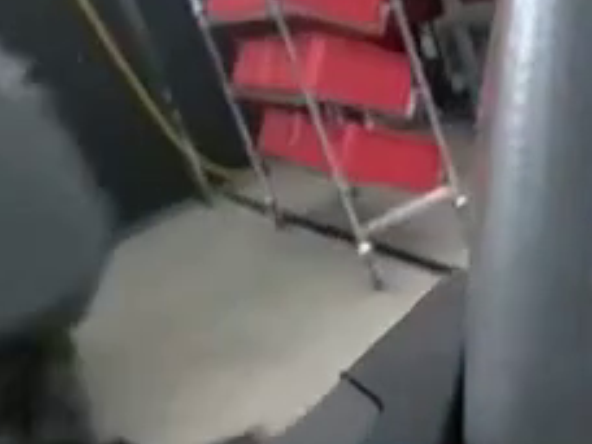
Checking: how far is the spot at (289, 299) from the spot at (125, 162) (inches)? Roughly 68.8 inches.
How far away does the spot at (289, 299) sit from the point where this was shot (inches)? Depth: 126.0 inches.
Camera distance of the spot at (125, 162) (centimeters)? The camera is 460.6 centimeters from the spot at (125, 162).
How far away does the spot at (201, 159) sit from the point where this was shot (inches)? Estimated at 185.0 inches.
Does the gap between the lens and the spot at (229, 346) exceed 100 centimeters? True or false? true
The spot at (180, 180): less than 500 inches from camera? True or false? true
